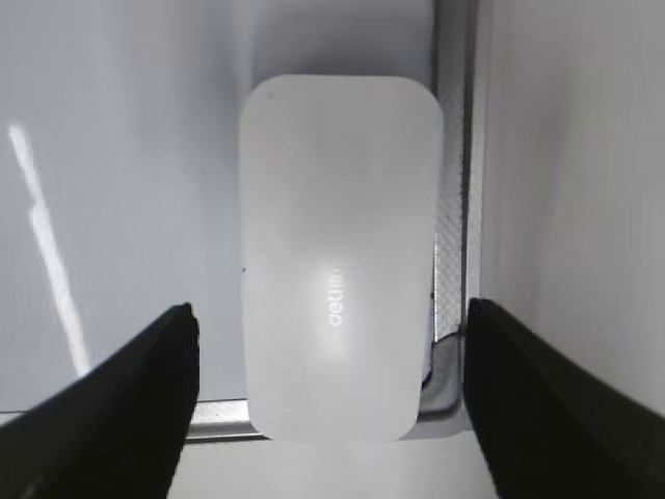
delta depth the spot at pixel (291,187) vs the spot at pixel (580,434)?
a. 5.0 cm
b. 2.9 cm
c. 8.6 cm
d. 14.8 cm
c
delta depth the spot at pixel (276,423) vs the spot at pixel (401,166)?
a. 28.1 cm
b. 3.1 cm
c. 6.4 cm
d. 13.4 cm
b
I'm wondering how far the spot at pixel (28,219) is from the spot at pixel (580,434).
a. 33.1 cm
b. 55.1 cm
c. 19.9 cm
c
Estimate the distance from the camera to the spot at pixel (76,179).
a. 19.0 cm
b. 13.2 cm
a
